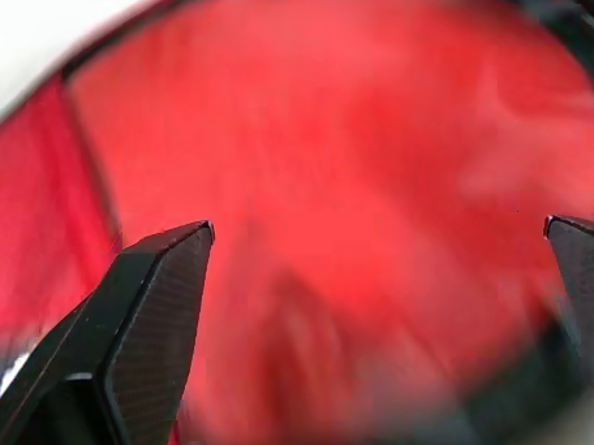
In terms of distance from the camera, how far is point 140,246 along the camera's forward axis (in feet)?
0.283

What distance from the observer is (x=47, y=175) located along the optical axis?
7.11 inches

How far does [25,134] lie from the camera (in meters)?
0.189

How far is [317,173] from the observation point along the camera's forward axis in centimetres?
16.1

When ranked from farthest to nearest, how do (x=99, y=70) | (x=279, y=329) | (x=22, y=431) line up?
(x=99, y=70)
(x=279, y=329)
(x=22, y=431)

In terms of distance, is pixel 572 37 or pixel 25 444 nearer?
pixel 25 444

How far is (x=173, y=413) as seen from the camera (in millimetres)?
83

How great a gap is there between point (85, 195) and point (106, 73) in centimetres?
5.1

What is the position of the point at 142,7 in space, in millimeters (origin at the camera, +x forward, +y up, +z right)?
(203, 86, -61)

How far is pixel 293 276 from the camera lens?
148 millimetres

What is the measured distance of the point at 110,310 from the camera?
6.9cm

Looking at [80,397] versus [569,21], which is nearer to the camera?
[80,397]

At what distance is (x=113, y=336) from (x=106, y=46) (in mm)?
166

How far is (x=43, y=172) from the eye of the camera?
0.181 m

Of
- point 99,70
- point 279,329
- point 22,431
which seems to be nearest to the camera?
point 22,431

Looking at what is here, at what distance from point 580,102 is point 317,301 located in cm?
10.1

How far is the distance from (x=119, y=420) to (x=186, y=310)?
27 millimetres

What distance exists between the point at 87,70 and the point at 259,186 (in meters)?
0.089

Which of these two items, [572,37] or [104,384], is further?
[572,37]

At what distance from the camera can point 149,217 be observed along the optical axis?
0.169 meters

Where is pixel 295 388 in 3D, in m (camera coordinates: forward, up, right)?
(0.135, -0.042, 0.000)

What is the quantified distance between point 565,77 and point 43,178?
6.96 inches

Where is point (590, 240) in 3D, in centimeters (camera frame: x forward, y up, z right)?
(8.5, -0.3, 5.0)
